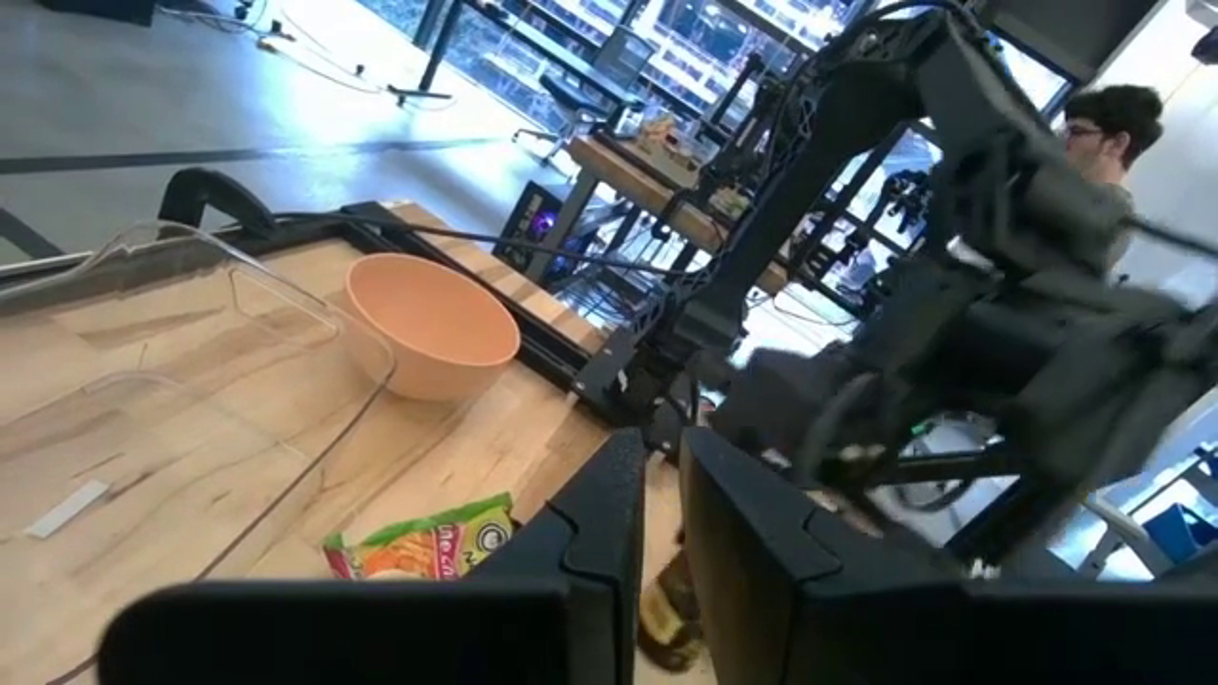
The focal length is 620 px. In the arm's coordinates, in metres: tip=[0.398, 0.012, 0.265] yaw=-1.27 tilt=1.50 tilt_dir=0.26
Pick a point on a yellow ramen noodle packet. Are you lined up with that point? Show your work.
Yellow ramen noodle packet: pixel (425, 548)
Going straight down, the gripper lands: below the image
Offset right in the image ~ -0.007 m
Offset up in the image ~ 0.186 m
Image right, in the arm's axes = (cos(yaw), sin(yaw)) = (cos(-1.27), sin(-1.27)) = (0.296, -0.955)
Image up, in the arm's axes = (-sin(yaw), cos(yaw)) = (0.955, 0.296)
Move = offset right * image right + offset up * image up = -0.007 * (0.296, -0.955) + 0.186 * (0.955, 0.296) = (0.176, 0.062) m
New position = tip + move = (0.398, 0.012) + (0.176, 0.062) = (0.574, 0.074) m
Length of the move = sqrt(0.176**2 + 0.062**2) = 0.187 m
Lined up (within 0.02 m)? 0.187 >= 0.02, so no
